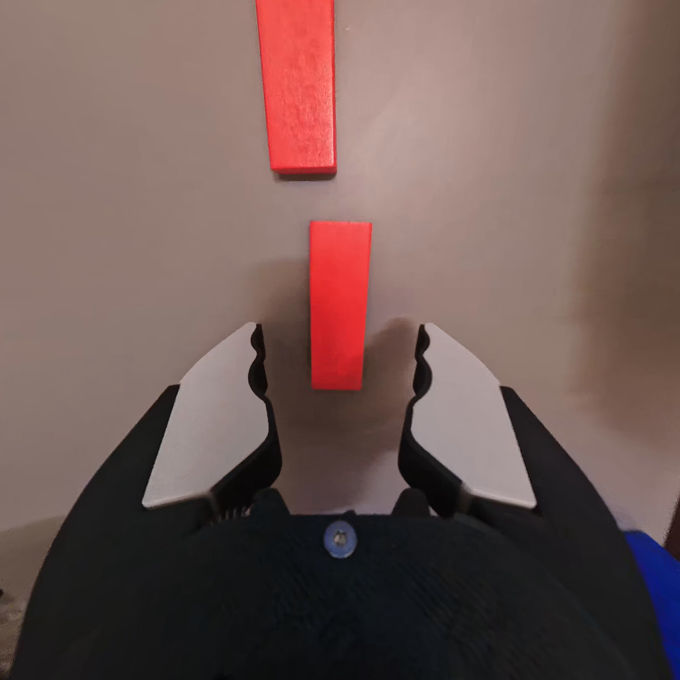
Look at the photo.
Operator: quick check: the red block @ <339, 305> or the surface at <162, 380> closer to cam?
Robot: red block @ <339, 305>
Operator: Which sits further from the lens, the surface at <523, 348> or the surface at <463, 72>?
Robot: surface at <523, 348>
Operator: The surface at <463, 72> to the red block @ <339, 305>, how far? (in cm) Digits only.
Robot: 11.5
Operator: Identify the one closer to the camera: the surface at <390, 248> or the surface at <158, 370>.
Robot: surface at <390, 248>
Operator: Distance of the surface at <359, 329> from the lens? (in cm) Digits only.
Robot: 15.2
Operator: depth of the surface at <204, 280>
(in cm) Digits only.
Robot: 15.9
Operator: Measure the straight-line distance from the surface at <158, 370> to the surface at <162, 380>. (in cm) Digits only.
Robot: 0.7
